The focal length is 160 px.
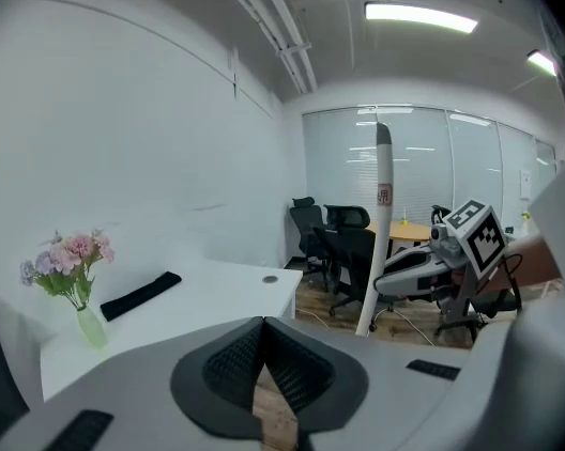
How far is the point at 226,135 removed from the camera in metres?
1.075

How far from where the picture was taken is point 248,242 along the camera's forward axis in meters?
1.399

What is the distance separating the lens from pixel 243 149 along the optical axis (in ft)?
4.271

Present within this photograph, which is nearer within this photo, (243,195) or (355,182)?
(243,195)

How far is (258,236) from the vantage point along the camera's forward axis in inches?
61.85

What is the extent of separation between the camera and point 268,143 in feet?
5.784

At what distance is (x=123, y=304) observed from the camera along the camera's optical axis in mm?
386

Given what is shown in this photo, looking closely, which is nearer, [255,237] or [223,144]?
[223,144]

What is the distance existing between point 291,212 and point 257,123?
1174 millimetres

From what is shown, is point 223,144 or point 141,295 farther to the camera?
point 223,144

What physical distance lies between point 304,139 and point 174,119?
2.038m

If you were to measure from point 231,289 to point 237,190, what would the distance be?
85.1 centimetres

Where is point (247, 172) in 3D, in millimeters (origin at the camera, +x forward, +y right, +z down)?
(1368, -298, -469)

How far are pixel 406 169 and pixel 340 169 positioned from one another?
0.938 metres

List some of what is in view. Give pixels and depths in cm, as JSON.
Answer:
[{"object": "broom handle", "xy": [380, 232], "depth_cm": 21.0}]

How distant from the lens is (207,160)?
908mm

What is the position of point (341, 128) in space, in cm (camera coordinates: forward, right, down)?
(215.9, 88.2, -141.4)

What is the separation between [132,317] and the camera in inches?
13.73
